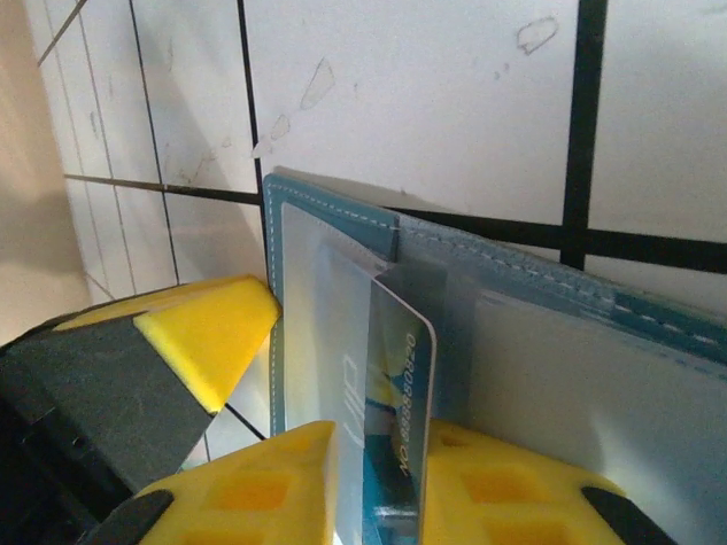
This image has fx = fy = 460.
**Question:** Say the depth of point [303, 179]. (Unit: centimetres) Number only.
**Answer:** 12.2

**Question:** Identify the one closer to the camera: point [126, 82] or the blue card at [400, 388].
**Answer:** blue card at [400, 388]

**Question:** Relative to the camera, is point [26, 147] nearer than point [157, 21]? Answer yes or no.
**Answer:** No

**Question:** What's the depth of point [93, 356] in this frame in centimetres? Number only.
**Answer:** 11.7

**Question:** the depth at point [196, 487] in centimetres? Number only.
**Answer:** 6.5

**Question:** Work out how far point [605, 473] is from the blue card at [400, 388]. (Unit: centimetres) Number only.
**Answer:** 3.5

